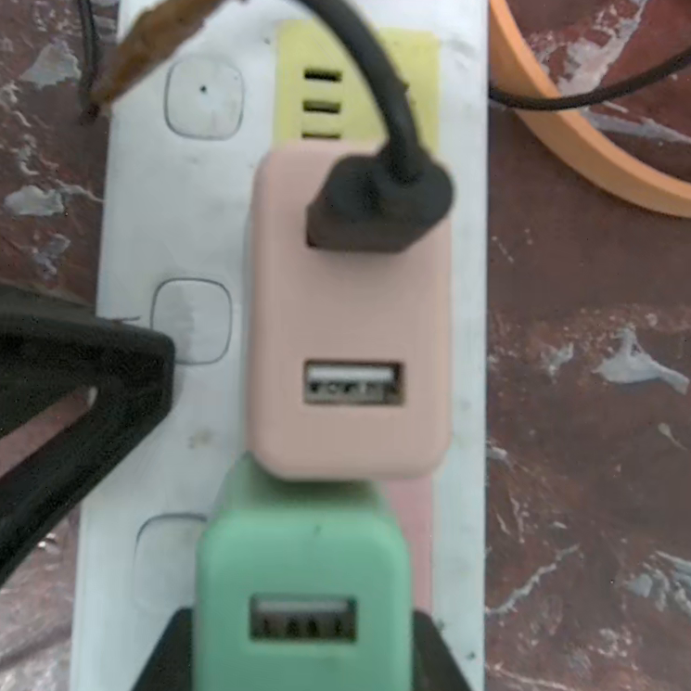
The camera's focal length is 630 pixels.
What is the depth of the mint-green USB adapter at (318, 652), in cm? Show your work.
Actual span ≈ 2.5 cm
Endpoints: (193, 652), (411, 652)
Apparent span = 411 - 193 = 218 px
Depth = focal length * actual span / apparent span = 630 * 2.5 / 218 = 7.2 cm
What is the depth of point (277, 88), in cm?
12.9
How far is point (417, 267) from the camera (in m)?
0.078
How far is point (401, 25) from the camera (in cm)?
13.3
